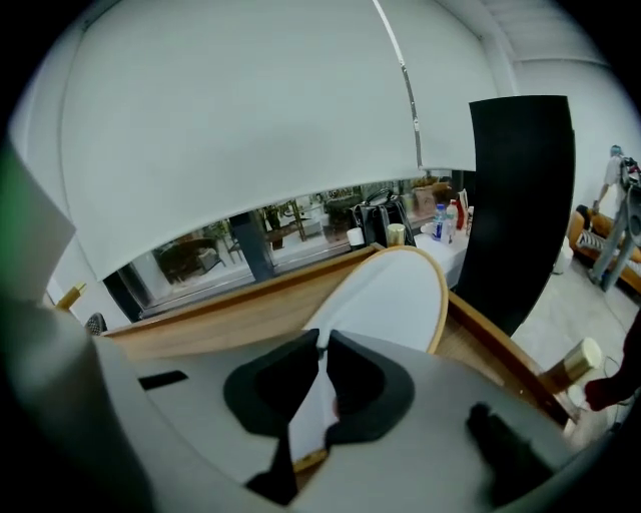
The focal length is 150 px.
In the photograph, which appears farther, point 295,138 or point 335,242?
point 335,242

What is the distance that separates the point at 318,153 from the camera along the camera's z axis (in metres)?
0.471

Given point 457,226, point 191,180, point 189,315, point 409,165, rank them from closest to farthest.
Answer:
1. point 189,315
2. point 191,180
3. point 409,165
4. point 457,226

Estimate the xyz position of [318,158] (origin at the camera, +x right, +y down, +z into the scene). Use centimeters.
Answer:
(-1.4, -34.3, 47.8)

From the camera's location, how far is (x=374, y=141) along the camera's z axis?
19.85 inches

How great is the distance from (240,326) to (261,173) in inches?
18.31

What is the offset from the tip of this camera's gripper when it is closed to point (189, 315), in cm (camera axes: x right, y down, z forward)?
(-19.5, 3.7, 7.1)

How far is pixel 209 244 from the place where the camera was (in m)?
0.955

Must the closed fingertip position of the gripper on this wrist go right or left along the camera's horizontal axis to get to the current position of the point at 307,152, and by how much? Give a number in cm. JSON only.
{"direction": "left", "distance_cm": 4.5}

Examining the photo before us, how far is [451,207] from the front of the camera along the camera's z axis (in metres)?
0.676

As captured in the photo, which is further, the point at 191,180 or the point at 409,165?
the point at 409,165

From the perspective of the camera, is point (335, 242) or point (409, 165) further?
point (335, 242)

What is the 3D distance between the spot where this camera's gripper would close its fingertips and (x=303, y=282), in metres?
0.103

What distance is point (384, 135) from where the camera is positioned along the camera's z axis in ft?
1.653

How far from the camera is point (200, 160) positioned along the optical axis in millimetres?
361

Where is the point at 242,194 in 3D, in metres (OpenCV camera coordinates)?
(-0.267, -0.205, 0.450)

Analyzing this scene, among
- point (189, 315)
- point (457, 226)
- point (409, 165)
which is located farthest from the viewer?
point (457, 226)

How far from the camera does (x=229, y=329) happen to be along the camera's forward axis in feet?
0.530

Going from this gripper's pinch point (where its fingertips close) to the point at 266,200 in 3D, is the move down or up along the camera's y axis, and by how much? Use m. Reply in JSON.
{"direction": "up", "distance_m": 0.242}

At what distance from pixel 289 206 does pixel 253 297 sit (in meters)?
0.747

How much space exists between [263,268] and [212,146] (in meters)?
0.489

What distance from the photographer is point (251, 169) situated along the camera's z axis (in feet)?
1.405

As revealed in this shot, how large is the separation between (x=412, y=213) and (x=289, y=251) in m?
1.003

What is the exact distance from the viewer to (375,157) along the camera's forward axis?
53.2cm

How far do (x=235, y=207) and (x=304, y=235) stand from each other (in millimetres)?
535

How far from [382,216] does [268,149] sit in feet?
1.507

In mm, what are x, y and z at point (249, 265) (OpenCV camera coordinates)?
(-305, 37, 594)
